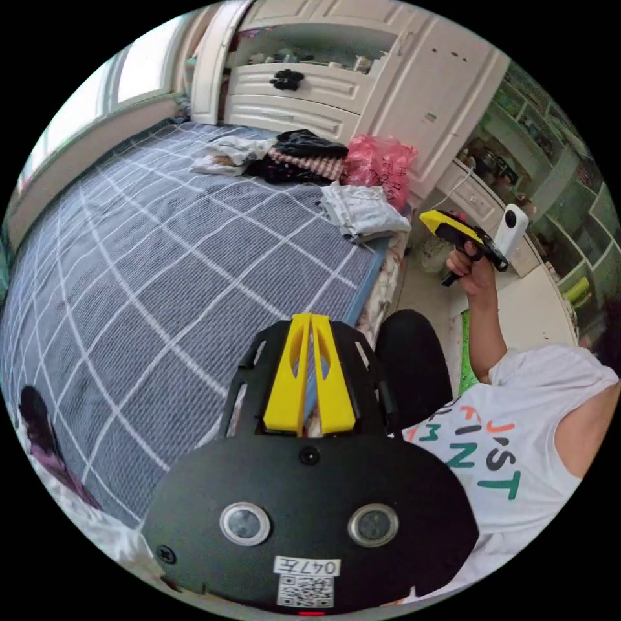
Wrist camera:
[request] Is the surface at column 426, row 268 nearer the camera than the surface at column 321, row 236, or is it the reverse?
[reply] surface at column 321, row 236
[request] Guess how far the surface at column 204, row 173 is from the lens. [millimetres] Number only.
[reply] 558
[request] From the viewpoint of this shot, is the surface at column 308, row 236 under 200 mm away?
[reply] no
[request] Say which is nearer to the lens: the surface at column 178, row 376 or the surface at column 193, row 257.
[reply] surface at column 178, row 376
[request] Could you estimate how far the surface at column 273, row 476 is from the camera? [millimetres] Number only.
[reply] 40
